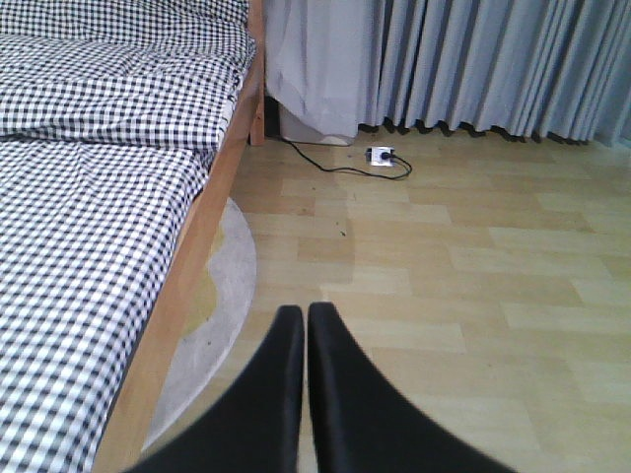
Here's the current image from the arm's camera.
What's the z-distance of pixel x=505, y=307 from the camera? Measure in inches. Estimated at 55.9 inches.
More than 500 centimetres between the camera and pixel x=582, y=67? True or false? false
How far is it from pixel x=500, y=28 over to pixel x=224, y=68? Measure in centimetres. Somewhere around 135.6 centimetres.
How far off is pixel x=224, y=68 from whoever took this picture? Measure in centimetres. About 132.2 centimetres from the camera.
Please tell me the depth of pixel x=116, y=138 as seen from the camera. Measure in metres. Close to 1.073 metres.
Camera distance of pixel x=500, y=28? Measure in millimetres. Looks like 2086 millimetres.
